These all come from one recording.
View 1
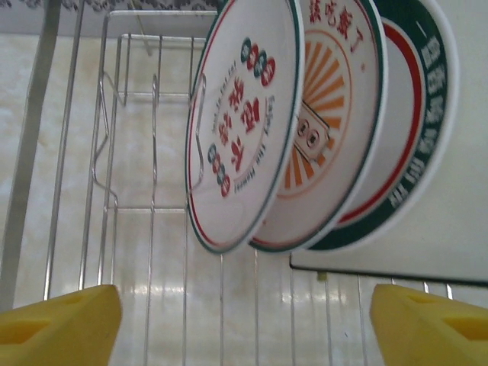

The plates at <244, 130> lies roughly 12 centimeters from the fingertips.
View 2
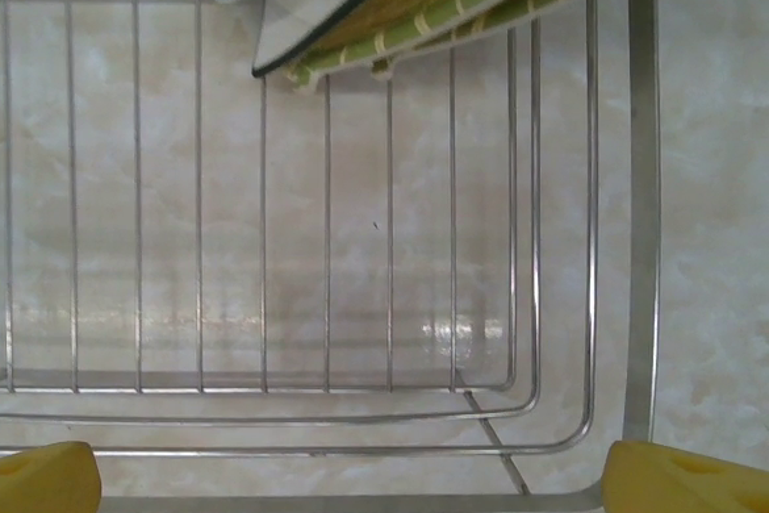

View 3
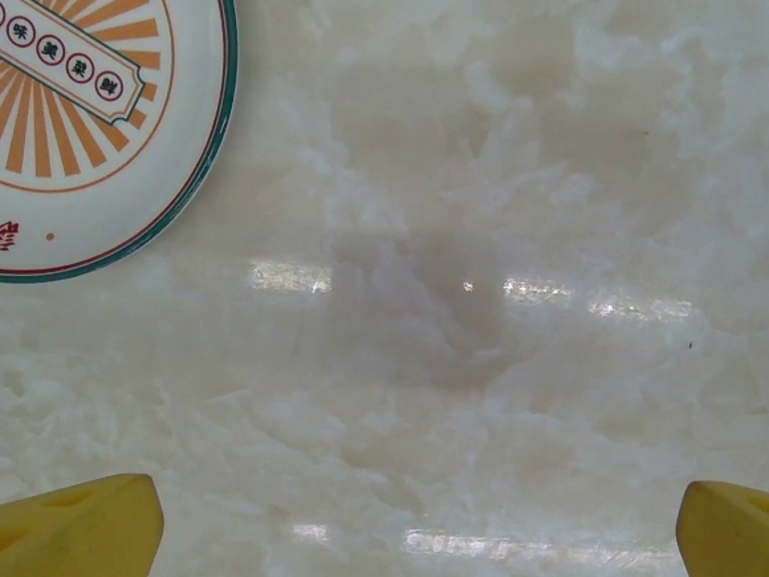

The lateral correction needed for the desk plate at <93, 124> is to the left.
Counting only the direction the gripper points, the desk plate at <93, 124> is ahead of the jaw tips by 18 centimeters.
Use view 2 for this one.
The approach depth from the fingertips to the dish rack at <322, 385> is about 15 centimeters.
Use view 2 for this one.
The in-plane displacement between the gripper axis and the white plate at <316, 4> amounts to 1 centimeter to the left and 8 centimeters up.
